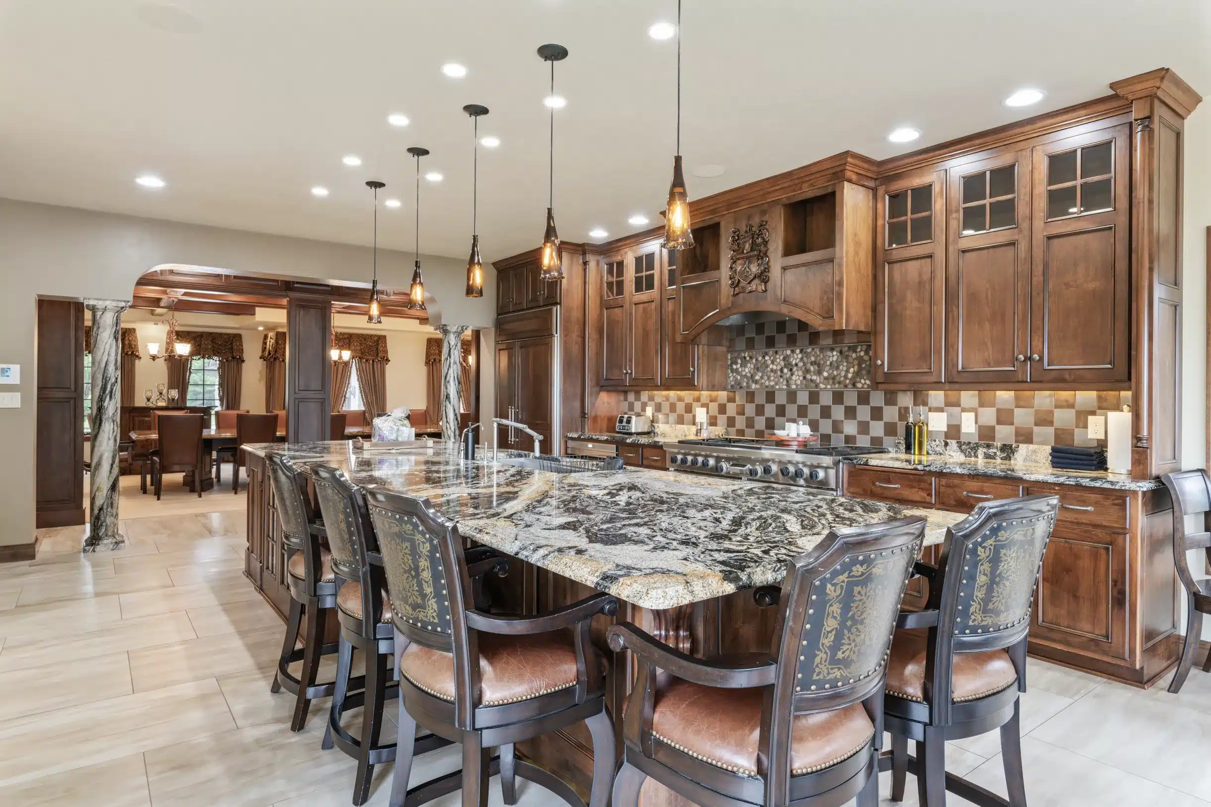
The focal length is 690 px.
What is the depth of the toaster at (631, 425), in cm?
621.1
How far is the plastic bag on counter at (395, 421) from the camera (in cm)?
504.3
